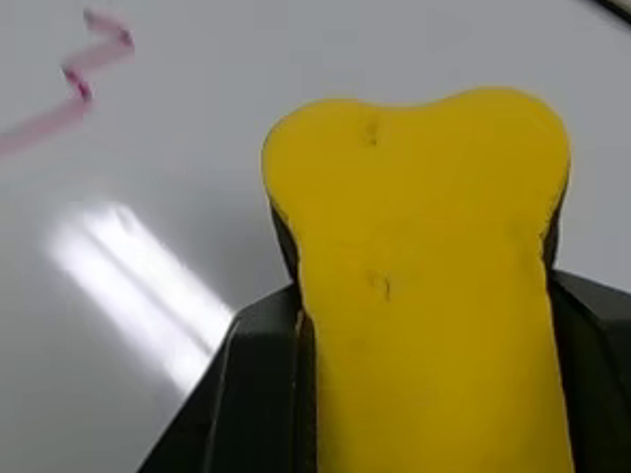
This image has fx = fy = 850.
Operator: Which lies at the greater depth: the spot at (264,161) or the spot at (219,426)?
Options: the spot at (219,426) | the spot at (264,161)
Robot: the spot at (264,161)
Operator: Measure the straight-line distance from the spot at (445,255) to the spot at (311,129).
Robot: 2.5 cm
Operator: For this image, is the spot at (351,140) less than 20 cm away from the camera?
Options: No | Yes
Robot: Yes
Operator: Check whether the distance from the camera to the spot at (396,219) is below 20 cm.
Options: No | Yes
Robot: Yes
Operator: what's the real distance the spot at (351,140) to the spot at (604,367)
Options: 6.6 cm | 2.7 cm | 4.3 cm | 10.3 cm
Robot: 4.3 cm
